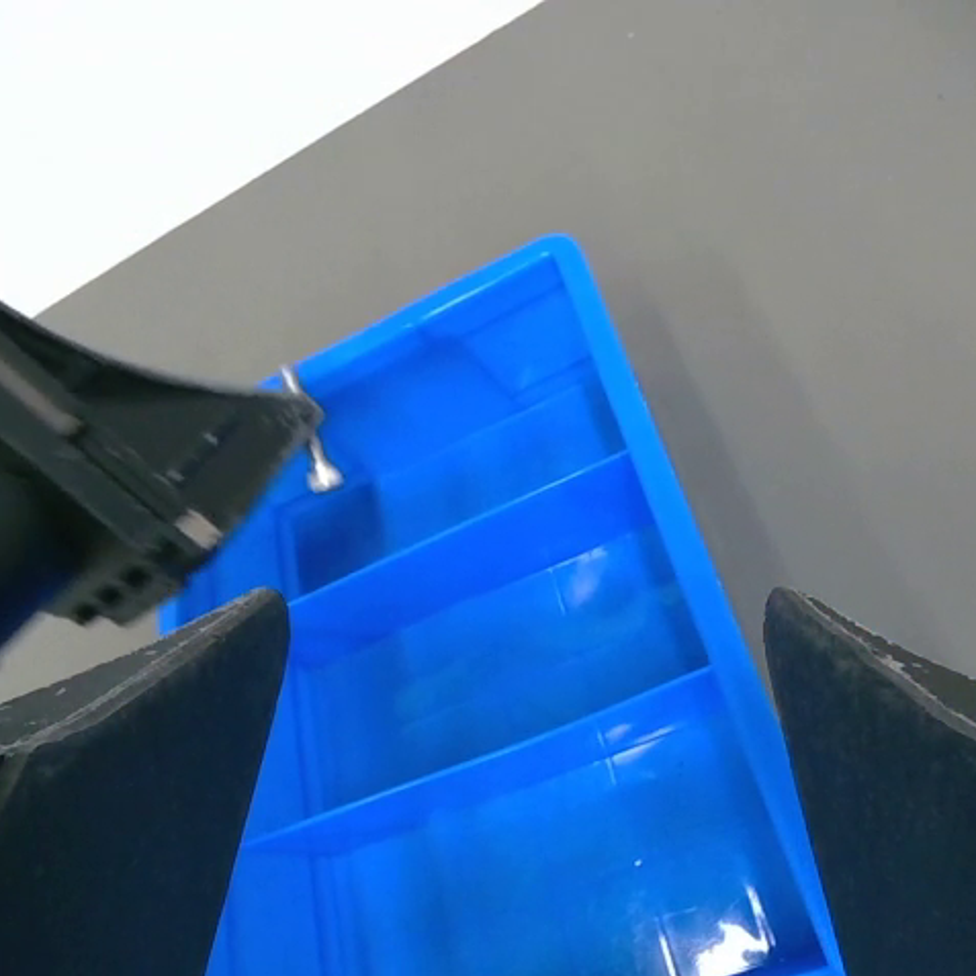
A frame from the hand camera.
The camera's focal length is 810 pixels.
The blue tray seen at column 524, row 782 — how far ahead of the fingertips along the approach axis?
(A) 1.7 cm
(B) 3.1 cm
B

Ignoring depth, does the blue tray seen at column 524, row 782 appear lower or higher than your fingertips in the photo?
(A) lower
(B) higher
A

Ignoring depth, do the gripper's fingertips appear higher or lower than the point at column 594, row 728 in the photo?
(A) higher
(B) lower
A

